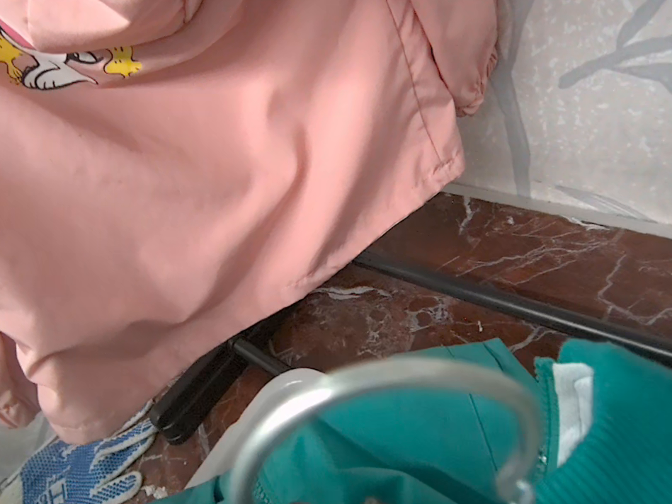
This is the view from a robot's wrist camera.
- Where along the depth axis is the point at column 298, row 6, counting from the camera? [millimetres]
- About 343 millimeters
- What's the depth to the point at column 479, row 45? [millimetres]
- About 406 millimeters
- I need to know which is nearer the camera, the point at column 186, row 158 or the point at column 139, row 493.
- The point at column 186, row 158
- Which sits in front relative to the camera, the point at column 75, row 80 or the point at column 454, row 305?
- The point at column 75, row 80
